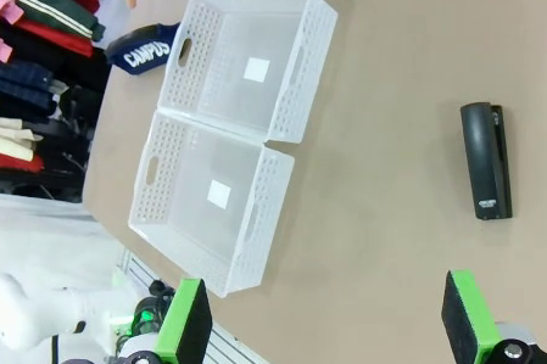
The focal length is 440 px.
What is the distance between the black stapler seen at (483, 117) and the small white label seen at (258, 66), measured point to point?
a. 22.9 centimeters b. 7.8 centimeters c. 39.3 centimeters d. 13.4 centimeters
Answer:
c. 39.3 centimeters
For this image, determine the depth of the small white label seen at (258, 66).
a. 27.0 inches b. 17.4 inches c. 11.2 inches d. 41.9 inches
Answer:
a. 27.0 inches
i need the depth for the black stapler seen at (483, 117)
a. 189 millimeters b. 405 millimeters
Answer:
b. 405 millimeters
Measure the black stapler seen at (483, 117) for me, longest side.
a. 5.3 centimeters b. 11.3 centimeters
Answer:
b. 11.3 centimeters
